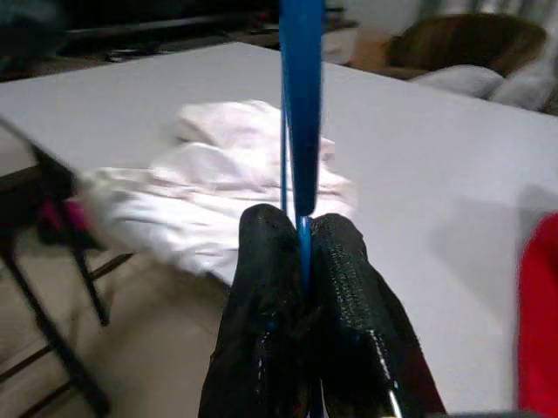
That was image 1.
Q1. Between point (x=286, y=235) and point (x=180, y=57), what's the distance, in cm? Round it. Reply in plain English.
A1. They're about 87 cm apart.

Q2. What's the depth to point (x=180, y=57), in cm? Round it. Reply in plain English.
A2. That's 83 cm.

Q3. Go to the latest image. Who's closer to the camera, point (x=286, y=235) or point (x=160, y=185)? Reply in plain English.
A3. Point (x=286, y=235) sits closer.

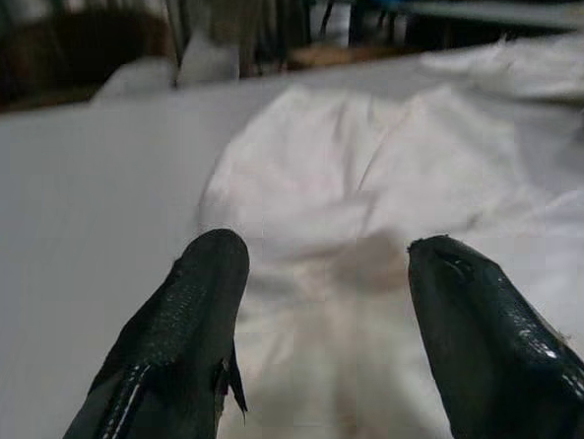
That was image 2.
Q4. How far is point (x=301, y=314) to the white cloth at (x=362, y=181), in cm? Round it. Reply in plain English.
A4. Just about 17 cm.

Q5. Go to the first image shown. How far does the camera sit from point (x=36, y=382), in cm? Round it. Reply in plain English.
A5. Somewhere near 82 cm.

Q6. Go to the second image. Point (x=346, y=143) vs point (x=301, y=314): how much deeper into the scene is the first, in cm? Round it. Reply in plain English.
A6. Point (x=346, y=143) sits 20 cm further back.

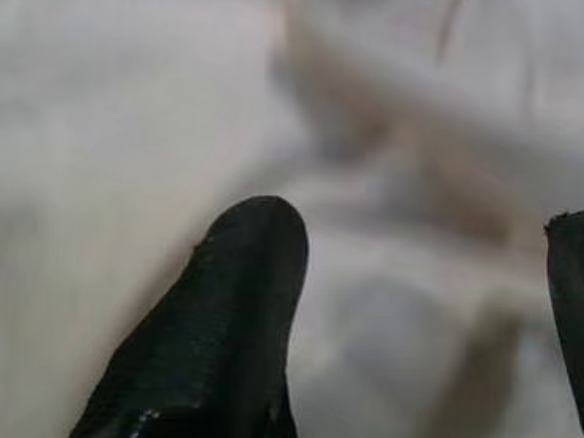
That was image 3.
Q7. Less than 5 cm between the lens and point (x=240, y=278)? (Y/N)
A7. N.

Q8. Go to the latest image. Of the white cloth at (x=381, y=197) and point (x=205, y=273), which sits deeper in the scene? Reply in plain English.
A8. The white cloth at (x=381, y=197) sits farther back.

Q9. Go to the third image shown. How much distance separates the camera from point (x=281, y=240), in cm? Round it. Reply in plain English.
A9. Its depth is about 9 cm.

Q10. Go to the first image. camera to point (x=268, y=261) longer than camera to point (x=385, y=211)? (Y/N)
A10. N.

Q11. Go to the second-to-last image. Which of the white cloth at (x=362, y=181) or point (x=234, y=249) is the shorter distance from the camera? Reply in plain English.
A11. Point (x=234, y=249) is nearer.

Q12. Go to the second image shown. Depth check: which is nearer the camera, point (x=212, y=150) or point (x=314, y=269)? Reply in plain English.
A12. Going with point (x=314, y=269).

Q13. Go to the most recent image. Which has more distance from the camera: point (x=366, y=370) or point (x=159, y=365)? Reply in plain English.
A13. I'd go with point (x=366, y=370).

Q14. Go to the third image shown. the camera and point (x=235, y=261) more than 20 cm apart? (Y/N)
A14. N.

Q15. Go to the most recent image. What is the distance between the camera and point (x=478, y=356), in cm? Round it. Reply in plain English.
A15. 12 cm.

